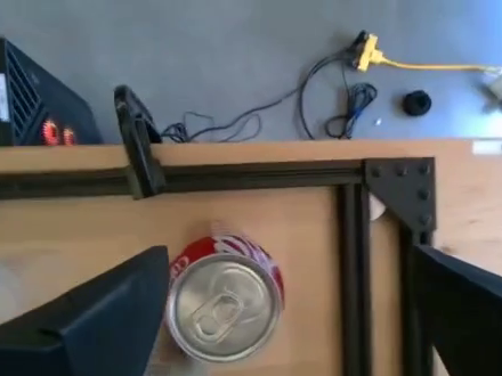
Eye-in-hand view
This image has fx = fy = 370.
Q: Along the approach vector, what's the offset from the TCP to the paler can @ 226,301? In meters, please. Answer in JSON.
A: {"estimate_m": 0.063}
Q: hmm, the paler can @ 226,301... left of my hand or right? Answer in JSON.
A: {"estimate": "left"}
